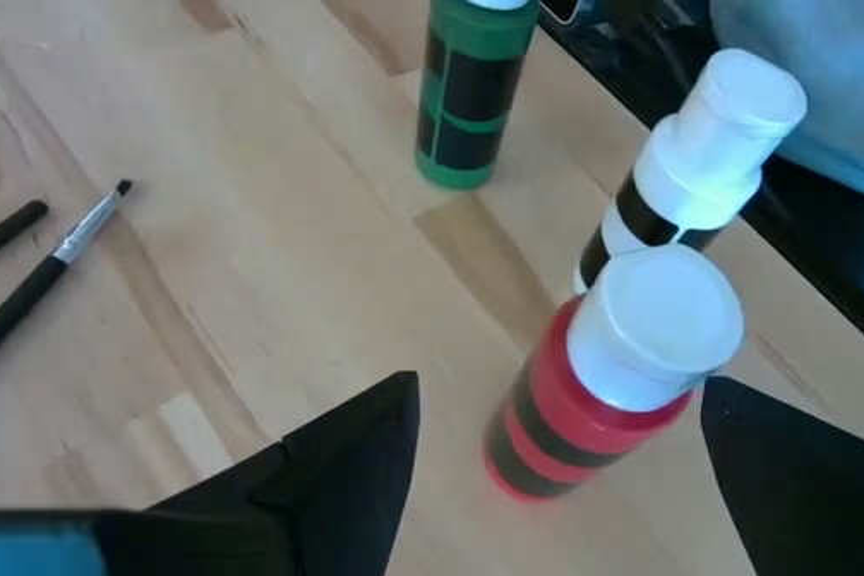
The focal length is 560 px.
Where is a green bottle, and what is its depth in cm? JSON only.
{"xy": [472, 86], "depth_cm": 18.2}
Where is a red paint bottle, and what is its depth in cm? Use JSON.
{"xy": [607, 386], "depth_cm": 10.4}
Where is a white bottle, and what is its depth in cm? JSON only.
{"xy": [693, 163], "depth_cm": 14.6}
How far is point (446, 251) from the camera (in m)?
0.21
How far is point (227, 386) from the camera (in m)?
0.17
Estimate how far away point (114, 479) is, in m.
0.15
